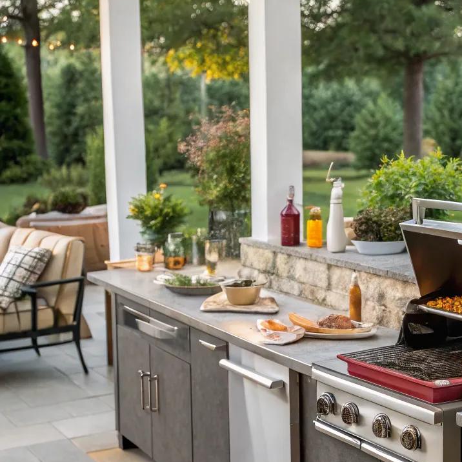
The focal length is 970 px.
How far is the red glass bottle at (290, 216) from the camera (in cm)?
476.6
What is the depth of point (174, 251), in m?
5.371
